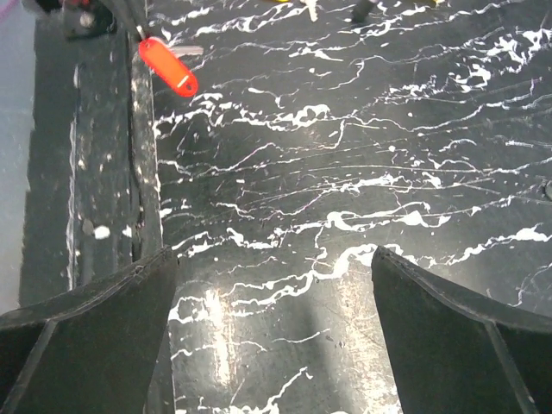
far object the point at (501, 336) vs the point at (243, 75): the point at (243, 75)
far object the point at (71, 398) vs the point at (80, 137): the point at (80, 137)
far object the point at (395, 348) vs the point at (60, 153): the point at (60, 153)
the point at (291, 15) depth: 17.2 in
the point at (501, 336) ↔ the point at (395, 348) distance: 2.4 in
